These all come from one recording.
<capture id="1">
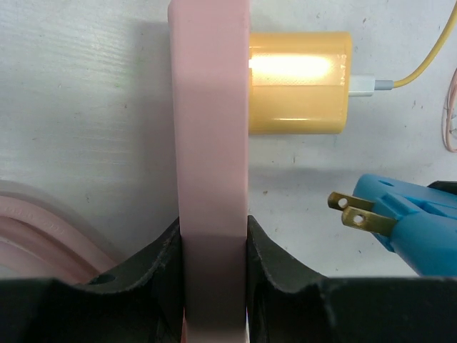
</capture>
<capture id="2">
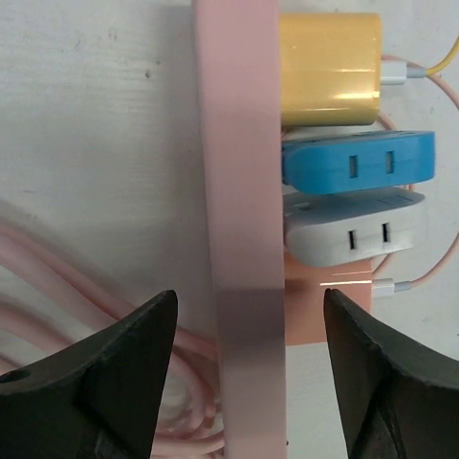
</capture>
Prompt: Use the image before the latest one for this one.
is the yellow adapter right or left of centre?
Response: Right.

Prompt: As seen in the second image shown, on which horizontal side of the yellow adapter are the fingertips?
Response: Left.

